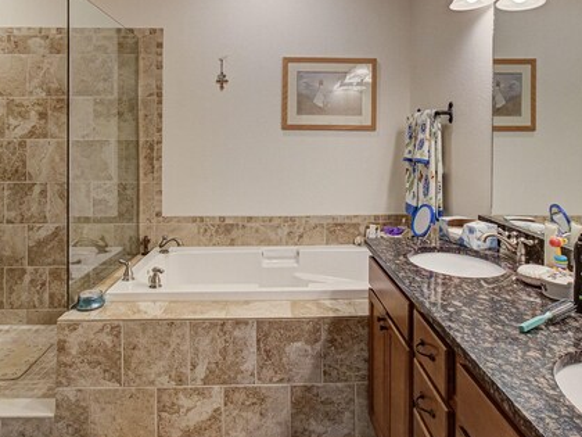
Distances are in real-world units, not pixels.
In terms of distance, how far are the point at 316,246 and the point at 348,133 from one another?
2.75ft

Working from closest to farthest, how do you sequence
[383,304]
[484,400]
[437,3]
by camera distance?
1. [484,400]
2. [383,304]
3. [437,3]

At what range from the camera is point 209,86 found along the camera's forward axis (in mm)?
3023

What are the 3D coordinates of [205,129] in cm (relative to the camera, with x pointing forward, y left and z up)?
(305, 59, 63)

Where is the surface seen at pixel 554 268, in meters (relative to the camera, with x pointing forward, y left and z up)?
(1.29, -0.82, -0.15)

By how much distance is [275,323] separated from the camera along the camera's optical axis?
2.02 metres

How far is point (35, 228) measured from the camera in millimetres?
3142

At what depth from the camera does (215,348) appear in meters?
2.03

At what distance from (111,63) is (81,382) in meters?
1.79

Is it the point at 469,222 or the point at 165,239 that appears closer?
the point at 469,222

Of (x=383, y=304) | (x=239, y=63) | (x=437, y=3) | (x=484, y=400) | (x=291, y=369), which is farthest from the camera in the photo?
(x=239, y=63)

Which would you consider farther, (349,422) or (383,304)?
(349,422)

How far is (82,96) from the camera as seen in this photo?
231 centimetres

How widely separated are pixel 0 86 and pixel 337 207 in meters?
2.44

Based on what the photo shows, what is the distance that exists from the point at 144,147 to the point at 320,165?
1.24 metres

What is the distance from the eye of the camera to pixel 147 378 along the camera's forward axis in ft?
6.68

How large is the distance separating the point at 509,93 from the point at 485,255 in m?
0.67

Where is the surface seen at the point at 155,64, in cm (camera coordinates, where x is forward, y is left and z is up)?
(301, 93, 107)

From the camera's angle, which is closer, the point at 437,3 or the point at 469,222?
the point at 469,222

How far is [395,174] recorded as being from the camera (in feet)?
10.1

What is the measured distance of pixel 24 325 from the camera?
3.18 m

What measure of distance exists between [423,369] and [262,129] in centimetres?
220

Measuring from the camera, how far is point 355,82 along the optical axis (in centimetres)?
299
